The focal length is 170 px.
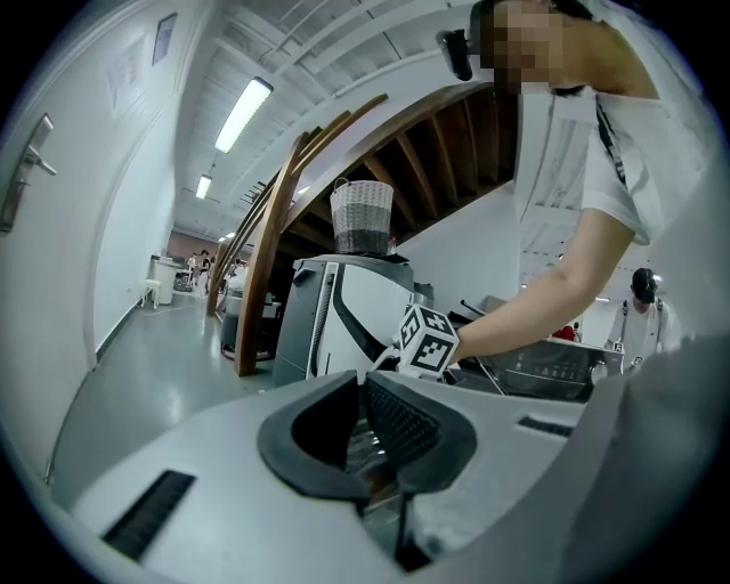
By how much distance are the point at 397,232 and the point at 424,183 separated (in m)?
0.749

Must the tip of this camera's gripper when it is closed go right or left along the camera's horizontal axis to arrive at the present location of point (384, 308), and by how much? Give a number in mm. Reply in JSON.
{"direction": "right", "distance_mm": 96}

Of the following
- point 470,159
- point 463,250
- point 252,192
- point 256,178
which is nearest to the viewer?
point 470,159

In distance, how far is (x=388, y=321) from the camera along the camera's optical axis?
76.5 cm

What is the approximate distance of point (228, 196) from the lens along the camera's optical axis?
2.974 metres

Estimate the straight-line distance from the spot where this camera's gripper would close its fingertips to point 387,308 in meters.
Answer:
0.664

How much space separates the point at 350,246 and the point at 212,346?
193.4 centimetres

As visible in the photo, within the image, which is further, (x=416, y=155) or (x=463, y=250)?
(x=463, y=250)

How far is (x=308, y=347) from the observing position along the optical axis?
802mm

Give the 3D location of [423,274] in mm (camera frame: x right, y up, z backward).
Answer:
(731, 164, -1957)

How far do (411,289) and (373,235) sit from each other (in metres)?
0.372

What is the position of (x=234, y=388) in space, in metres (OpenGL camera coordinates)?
(-0.966, -0.764, -1.023)

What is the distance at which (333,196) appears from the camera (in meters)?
1.006

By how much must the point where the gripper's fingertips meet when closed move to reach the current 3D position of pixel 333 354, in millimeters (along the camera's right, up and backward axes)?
(-135, -247, -637)

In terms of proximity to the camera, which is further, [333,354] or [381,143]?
[381,143]

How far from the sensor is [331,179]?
3.646ft

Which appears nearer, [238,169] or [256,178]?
[238,169]

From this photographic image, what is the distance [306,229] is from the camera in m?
1.526

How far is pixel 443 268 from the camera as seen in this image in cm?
185.5

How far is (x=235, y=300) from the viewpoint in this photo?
1.433 meters

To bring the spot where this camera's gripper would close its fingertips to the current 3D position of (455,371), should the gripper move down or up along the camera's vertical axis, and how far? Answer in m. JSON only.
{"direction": "down", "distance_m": 0.101}

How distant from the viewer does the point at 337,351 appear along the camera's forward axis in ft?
2.441

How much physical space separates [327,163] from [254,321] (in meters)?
1.588

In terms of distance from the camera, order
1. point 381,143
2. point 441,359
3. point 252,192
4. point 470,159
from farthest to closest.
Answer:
point 252,192, point 470,159, point 381,143, point 441,359

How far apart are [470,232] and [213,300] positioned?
3975 millimetres

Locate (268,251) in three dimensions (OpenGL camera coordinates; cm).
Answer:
(-77.1, 30.4, -131.1)

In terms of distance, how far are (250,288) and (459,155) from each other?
2118 millimetres
